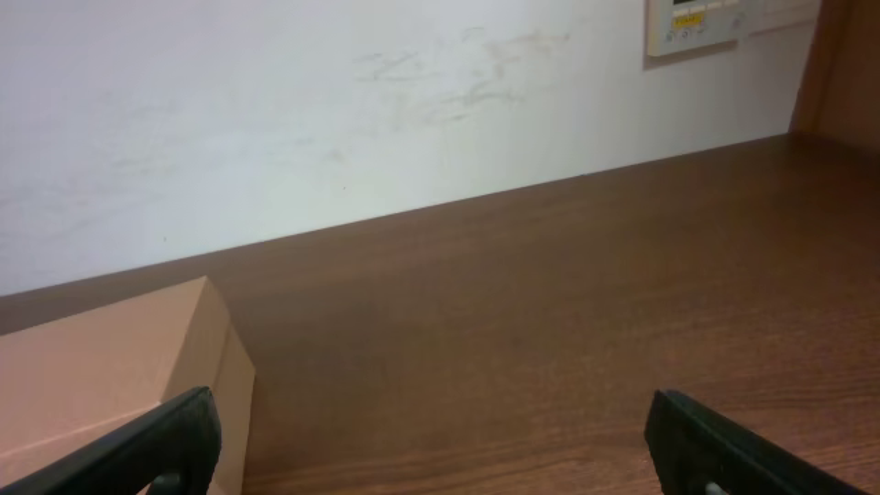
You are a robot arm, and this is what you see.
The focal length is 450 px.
Input: what sideways move puts the gripper in line with the box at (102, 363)? In cm, please.
Output: 19.9 cm to the left
Input: What is the remaining forward travel for the fingers to reach the box? In cm, please.
Output: around 13.6 cm
